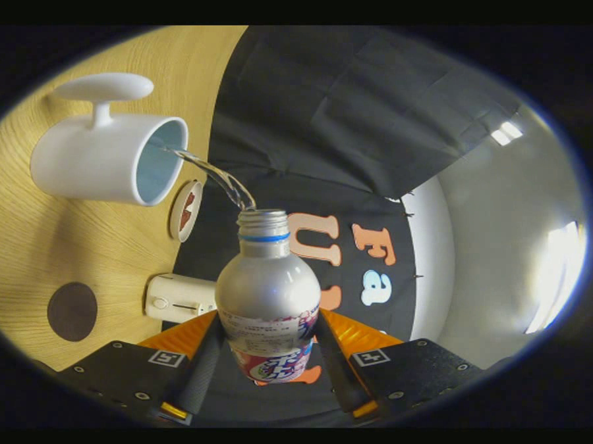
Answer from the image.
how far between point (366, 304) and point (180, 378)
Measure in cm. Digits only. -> 96.2
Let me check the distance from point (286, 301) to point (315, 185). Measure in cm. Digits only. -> 94.6
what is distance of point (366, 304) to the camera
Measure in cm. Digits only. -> 86.9
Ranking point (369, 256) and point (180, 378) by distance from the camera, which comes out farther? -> point (369, 256)
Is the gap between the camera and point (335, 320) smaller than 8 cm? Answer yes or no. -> no
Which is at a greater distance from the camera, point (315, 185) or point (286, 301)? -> point (315, 185)
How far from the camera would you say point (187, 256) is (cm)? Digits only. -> 67.3
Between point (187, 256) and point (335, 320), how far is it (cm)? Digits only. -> 69.0
